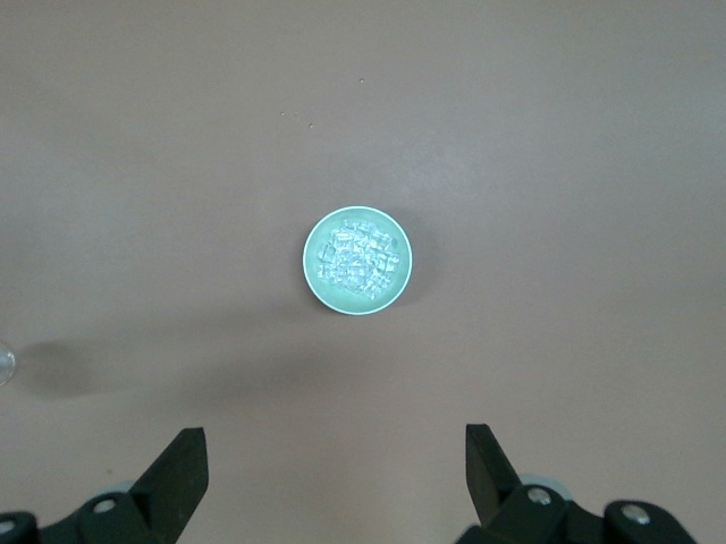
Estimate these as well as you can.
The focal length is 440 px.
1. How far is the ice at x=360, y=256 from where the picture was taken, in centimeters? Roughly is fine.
I'd say 57 cm.
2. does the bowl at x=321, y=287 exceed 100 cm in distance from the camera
no
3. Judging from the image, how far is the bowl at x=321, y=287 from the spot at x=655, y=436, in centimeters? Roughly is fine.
About 53 cm, straight-line.
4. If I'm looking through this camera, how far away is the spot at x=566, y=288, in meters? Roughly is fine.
I'd estimate 0.61 m.
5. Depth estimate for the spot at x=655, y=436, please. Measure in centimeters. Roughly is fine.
63 cm.
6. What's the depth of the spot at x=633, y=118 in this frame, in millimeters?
I'd say 583 mm.
